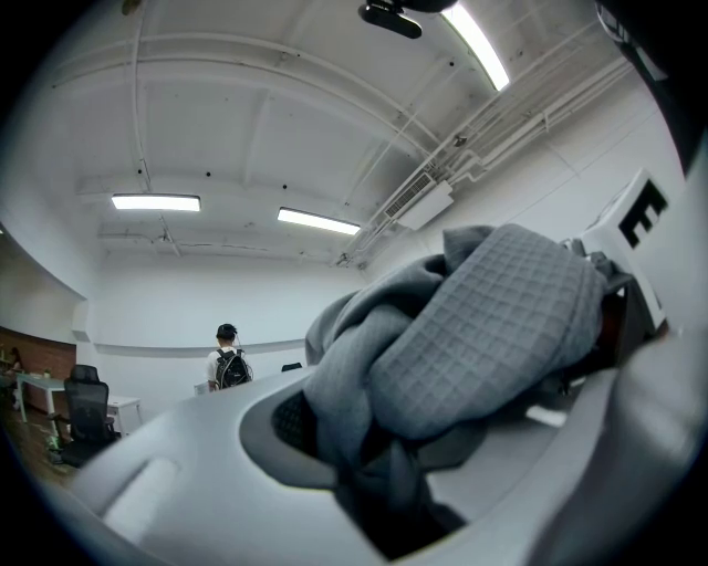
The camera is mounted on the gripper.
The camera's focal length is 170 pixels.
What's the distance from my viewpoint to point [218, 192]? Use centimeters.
175.7 cm
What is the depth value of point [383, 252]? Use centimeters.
387.1 cm
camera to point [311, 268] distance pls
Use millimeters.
3599 mm
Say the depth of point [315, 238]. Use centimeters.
329.5 cm
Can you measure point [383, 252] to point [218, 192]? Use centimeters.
336.0 cm
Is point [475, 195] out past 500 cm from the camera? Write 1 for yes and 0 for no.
0
